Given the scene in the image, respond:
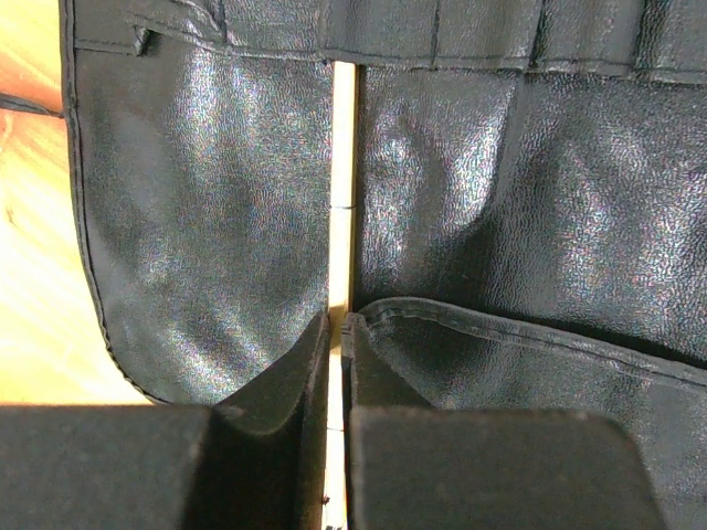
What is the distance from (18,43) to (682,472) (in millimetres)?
252

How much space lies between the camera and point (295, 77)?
0.446ft

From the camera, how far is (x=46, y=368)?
21.9cm

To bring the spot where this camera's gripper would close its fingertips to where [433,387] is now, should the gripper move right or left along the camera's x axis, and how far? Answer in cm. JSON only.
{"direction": "right", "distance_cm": 2.8}

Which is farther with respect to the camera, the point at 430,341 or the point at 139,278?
the point at 139,278

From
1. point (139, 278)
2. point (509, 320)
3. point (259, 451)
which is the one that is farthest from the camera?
point (139, 278)

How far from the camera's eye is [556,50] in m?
0.11

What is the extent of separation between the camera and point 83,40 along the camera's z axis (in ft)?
0.52

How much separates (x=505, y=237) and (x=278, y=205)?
69 millimetres

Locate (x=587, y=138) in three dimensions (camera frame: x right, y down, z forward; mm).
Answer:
(56, -30, 112)

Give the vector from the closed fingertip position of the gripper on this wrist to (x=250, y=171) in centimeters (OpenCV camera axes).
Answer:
(-2.9, -4.8, 0.1)

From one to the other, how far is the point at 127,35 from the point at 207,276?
8.2 centimetres

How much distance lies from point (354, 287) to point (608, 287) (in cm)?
7.0

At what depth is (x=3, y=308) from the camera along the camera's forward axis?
0.22 m

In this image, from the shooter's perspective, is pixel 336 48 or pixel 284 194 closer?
pixel 336 48

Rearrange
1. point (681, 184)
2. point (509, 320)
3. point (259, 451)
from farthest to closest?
point (509, 320) > point (681, 184) > point (259, 451)

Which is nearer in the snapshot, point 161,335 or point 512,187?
point 512,187

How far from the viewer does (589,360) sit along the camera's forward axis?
125mm

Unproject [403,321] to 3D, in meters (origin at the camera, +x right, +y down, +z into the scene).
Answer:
(0.015, 0.017, 0.143)

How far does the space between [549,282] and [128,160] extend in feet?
0.47

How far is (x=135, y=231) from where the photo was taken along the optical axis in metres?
0.17

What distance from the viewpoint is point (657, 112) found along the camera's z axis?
105 mm

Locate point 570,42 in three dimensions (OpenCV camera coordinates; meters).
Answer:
(0.049, -0.050, 0.104)

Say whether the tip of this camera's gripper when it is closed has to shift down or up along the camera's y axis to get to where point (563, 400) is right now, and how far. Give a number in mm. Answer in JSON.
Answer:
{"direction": "down", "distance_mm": 19}

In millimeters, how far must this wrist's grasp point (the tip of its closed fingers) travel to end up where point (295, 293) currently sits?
19

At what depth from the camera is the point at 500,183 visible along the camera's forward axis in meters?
0.12

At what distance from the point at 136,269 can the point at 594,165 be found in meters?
0.16
